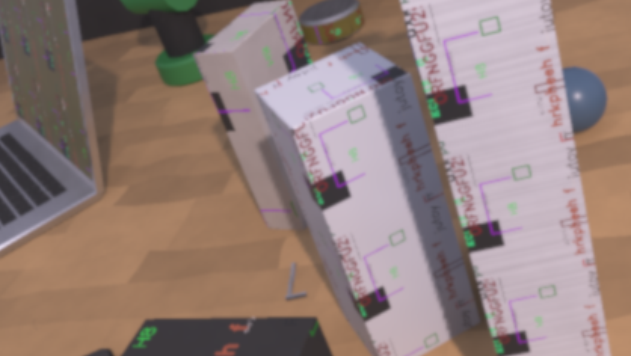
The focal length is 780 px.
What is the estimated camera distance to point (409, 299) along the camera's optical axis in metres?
0.483

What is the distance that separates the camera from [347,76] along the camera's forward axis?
44.2 cm

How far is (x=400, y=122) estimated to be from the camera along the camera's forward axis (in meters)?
0.430

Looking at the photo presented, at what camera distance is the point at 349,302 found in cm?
50.3

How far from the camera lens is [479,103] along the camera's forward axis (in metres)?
0.321

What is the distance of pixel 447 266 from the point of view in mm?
484

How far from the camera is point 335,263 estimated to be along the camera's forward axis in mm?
480

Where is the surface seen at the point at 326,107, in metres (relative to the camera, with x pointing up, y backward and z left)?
(0.038, -0.416, -0.006)

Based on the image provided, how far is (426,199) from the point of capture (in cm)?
45.8

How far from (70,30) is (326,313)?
40.4 centimetres

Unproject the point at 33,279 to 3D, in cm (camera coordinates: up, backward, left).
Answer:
(-9.5, -74.8, 26.1)

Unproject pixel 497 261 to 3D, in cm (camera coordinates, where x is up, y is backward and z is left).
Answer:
(-4.0, -36.4, -8.6)

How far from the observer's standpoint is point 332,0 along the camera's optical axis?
1050 mm
